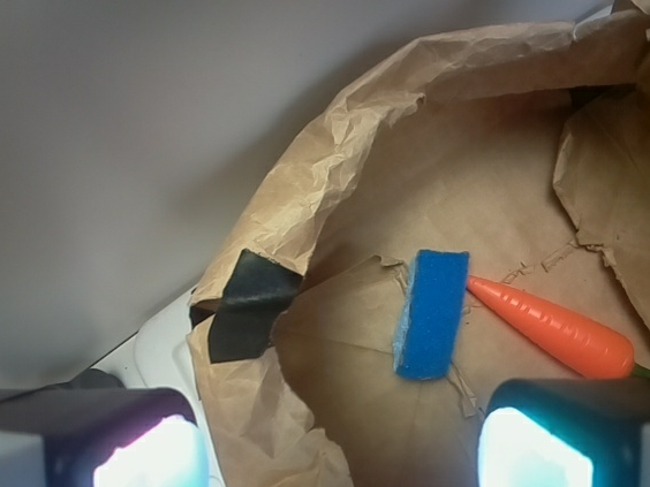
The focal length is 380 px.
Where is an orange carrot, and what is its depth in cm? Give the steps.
Pixel: (550, 328)
Edge pixels: (538, 348), (559, 305)
Apparent span = sqrt((559 - 538)**2 + (348 - 305)**2) = 48 px
Physical span ~ 2.5 cm
Depth = focal length * physical span / apparent span = 380 * 2.5 / 48 = 19.8 cm
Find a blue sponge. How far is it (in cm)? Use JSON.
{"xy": [431, 312], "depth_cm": 19.8}
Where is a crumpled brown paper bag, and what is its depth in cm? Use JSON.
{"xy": [326, 173], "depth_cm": 13.4}
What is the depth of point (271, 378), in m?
0.131
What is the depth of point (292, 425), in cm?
13.1
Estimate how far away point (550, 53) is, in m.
0.152
